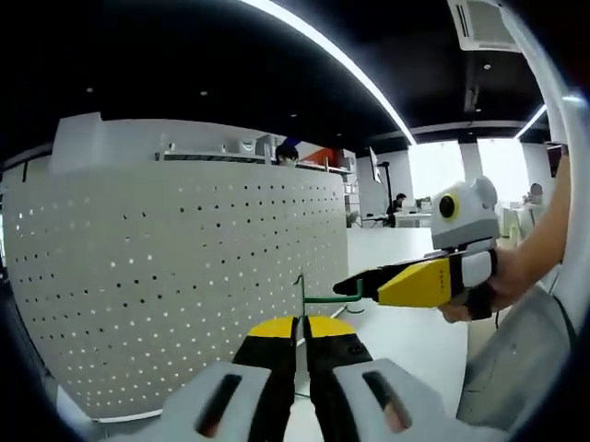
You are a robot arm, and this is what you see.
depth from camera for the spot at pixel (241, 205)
Looks like 11.1 inches.

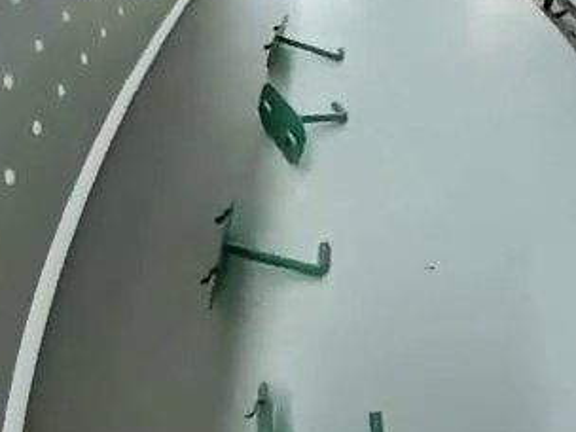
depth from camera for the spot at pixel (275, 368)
Looks like 5.2 inches.

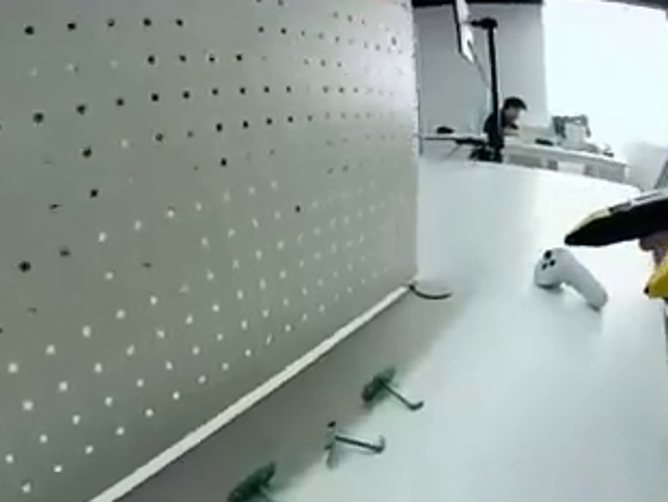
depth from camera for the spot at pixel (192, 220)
Looks like 11.8 inches.

